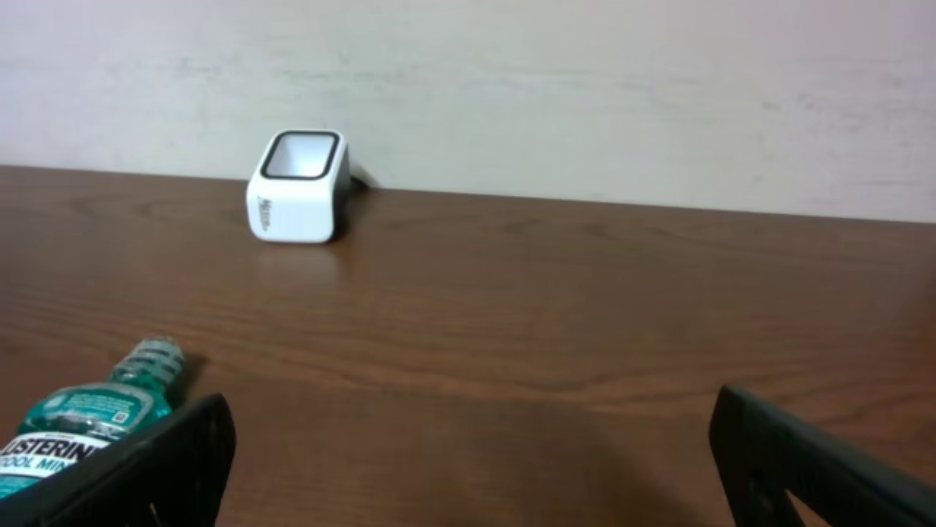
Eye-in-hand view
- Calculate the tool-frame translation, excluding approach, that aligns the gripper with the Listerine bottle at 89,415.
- left 193 millimetres, then down 101 millimetres
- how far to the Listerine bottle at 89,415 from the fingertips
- 247 millimetres
